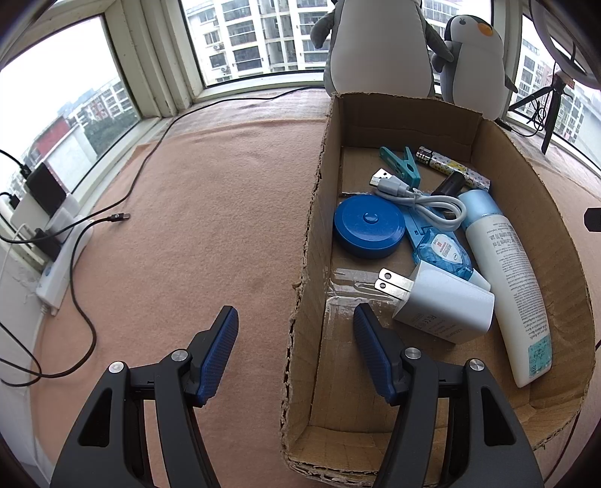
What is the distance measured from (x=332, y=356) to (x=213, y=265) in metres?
0.100

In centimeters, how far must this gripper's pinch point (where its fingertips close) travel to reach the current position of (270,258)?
4.3

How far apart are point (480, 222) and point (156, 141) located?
1.397 ft

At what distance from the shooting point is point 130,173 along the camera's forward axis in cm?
24.7

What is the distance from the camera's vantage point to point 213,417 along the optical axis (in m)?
0.098

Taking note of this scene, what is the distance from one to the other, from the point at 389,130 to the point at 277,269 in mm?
166

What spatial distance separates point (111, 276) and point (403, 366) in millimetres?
221

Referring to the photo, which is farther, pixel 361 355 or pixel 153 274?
pixel 153 274

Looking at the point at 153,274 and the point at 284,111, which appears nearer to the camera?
the point at 153,274

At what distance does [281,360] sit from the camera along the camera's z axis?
118 millimetres

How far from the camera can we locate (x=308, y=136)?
10.05 inches

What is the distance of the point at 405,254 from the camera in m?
0.138

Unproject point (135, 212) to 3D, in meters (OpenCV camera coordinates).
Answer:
(-0.170, -0.038, 0.196)

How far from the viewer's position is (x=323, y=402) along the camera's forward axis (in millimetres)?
104

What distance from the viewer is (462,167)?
0.531 ft

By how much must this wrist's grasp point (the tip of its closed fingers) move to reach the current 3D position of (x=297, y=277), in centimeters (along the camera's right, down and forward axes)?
(0.1, -1.6, 1.8)

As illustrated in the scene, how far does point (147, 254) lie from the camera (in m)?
0.164

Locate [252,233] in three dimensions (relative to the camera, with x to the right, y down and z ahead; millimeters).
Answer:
(-33, -11, 171)

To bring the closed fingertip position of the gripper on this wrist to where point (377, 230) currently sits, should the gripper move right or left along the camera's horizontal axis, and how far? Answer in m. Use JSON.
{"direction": "right", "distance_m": 0.051}

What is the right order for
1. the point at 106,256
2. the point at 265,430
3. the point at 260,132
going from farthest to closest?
the point at 260,132, the point at 106,256, the point at 265,430

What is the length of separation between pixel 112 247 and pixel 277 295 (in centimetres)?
17.5

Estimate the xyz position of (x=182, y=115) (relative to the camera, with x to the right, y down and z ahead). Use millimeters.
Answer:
(-219, -258, 348)

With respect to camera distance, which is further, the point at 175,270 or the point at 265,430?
the point at 175,270

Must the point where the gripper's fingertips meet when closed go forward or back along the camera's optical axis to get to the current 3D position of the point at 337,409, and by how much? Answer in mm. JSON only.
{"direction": "back", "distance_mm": 30}

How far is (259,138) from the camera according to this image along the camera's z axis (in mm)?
258

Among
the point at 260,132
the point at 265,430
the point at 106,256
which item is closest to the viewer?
the point at 265,430

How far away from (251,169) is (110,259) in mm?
168
